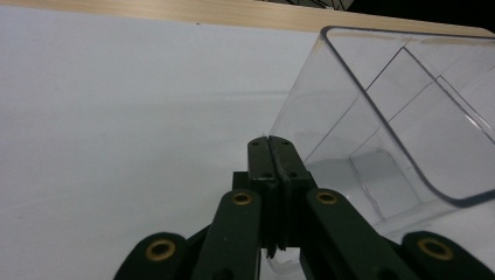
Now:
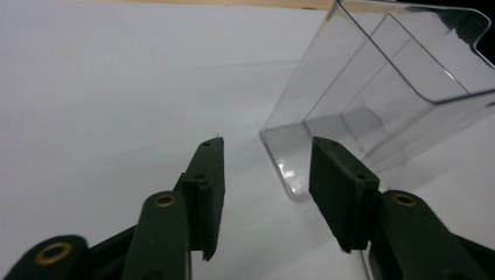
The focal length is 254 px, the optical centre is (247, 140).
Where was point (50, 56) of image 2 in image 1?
[257, 71]
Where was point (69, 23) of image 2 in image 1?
[261, 46]
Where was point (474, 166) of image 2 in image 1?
out of view
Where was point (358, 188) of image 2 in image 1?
on the gripper
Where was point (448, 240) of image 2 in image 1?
on the gripper
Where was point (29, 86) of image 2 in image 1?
[252, 93]
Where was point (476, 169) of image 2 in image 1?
out of view
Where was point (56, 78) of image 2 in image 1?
[266, 89]
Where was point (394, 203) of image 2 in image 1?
on the gripper
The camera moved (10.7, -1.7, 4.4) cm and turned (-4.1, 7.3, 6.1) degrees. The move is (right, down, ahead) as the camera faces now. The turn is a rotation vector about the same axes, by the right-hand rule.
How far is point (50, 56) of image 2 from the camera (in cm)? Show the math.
Same point in image 1: (257, 71)
Lens distortion: small
Without the rotation = (257, 71) rotated by (4.1, -7.3, -6.1) degrees = (216, 52)
Shift in x = 216 − 50 = 166 px
Pixels from centre = 216 − 247 = -31 px
Depth = (focal length × move right − pixels from centre × move ahead) / shift = (254 × 10.7 − (-31) × 4.4) / 166 = (2717.8 − (-136.4)) / 166 = 2854.2 / 166 = 17.2 cm
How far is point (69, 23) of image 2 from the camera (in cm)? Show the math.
Same point in image 1: (261, 46)
Lens distortion: small
Without the rotation = (261, 46) rotated by (4.1, -7.3, -6.1) degrees = (217, 25)
Shift in x = 217 − 69 = 148 px
Pixels from centre = 217 − 247 = -30 px
Depth = (focal length × move right − pixels from centre × move ahead) / shift = (254 × 10.7 − (-30) × 4.4) / 148 = (2717.8 − (-132)) / 148 = 2849.8 / 148 = 19.3 cm
